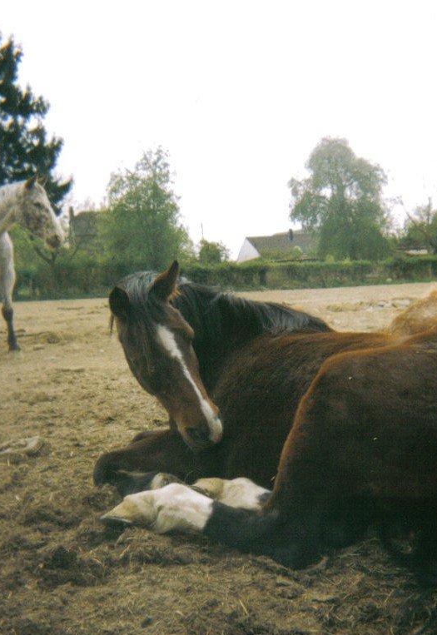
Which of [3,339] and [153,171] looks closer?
[153,171]

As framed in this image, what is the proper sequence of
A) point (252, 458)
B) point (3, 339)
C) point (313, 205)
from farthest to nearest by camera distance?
point (313, 205) > point (3, 339) > point (252, 458)

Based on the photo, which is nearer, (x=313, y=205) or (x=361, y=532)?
(x=361, y=532)

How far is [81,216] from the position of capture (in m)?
10.3

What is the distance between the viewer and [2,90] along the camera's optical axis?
7.11 metres

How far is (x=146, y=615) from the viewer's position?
6.44ft

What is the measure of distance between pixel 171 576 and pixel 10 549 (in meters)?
0.86

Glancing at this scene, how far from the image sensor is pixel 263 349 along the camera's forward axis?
3393mm

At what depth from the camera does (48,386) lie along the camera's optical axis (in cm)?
659

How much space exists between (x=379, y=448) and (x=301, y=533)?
0.51 metres

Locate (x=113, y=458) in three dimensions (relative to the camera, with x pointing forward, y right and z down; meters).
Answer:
(3.50, -0.64, 0.86)

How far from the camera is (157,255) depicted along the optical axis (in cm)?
583

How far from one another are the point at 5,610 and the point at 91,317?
11.6 m

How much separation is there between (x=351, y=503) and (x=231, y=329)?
155cm

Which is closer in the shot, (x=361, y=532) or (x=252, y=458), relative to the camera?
(x=361, y=532)

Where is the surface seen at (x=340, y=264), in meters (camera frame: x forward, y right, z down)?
(18.22, 3.96, -1.73)

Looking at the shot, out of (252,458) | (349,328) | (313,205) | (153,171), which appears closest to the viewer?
(252,458)

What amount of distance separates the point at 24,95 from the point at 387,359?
6695 mm

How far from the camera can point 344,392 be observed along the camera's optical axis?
91.2 inches

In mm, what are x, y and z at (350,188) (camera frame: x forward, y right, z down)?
(12108, 2854, -2782)

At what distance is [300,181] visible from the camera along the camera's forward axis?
17.2 metres

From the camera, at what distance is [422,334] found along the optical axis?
2.53m

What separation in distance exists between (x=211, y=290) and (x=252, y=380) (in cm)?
76
